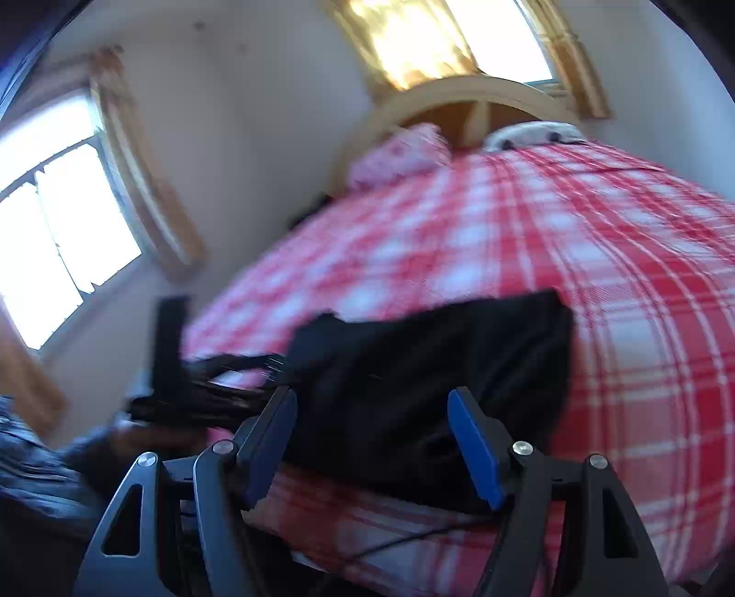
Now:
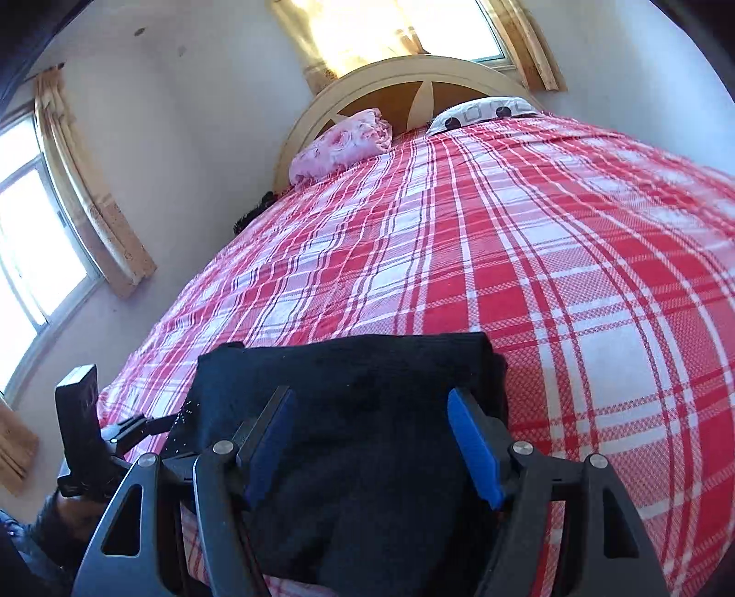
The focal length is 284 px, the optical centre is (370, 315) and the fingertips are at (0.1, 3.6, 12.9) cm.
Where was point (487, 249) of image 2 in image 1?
[539, 264]
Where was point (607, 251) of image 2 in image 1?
[635, 270]
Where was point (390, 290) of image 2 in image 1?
[456, 291]
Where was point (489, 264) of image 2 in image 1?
[541, 276]
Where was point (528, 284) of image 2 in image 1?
[572, 289]
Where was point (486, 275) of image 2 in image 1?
[538, 284]
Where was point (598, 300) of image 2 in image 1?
[623, 300]
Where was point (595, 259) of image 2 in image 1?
[624, 275]
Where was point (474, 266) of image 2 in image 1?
[528, 277]
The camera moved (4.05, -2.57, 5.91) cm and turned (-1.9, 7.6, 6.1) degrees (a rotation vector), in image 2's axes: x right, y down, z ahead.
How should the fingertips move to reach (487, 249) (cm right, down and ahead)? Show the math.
Match in image 1: (539, 264)
Lens distortion: too large to triangulate
Depth by eye ≈ 24.7 cm
Right of the camera ≈ 11.0 cm
Down from the camera ≈ -6.3 cm
Offset = (right, down, depth) - fingertips = (11.0, -6.3, 24.7) - (0.1, 3.6, 12.9) = (10.9, -9.9, 11.8) cm
Would closing now pinch that exact spot? no
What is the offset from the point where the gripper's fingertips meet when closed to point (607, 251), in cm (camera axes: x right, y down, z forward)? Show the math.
Match in image 1: (635, 270)
Lens distortion: too large to triangulate
Depth by eye ≈ 16.0 cm
Right of the camera ≈ 18.7 cm
Down from the camera ≈ -5.0 cm
Offset = (right, down, depth) - fingertips = (18.7, -5.0, 16.0) - (0.1, 3.6, 12.9) = (18.6, -8.6, 3.1) cm
Would closing now pinch that exact spot? no
